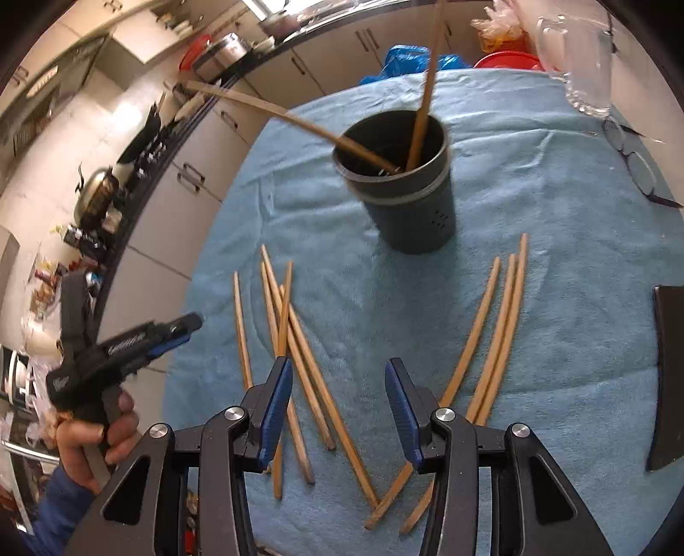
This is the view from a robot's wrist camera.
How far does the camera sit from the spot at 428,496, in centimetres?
about 13.7 centimetres

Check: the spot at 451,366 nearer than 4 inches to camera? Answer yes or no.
no

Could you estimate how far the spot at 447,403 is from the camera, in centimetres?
about 16.2 centimetres

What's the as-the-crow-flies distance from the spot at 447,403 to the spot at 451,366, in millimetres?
about 28 millimetres

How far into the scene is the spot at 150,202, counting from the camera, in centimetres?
about 75.3 centimetres

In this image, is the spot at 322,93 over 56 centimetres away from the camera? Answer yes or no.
yes

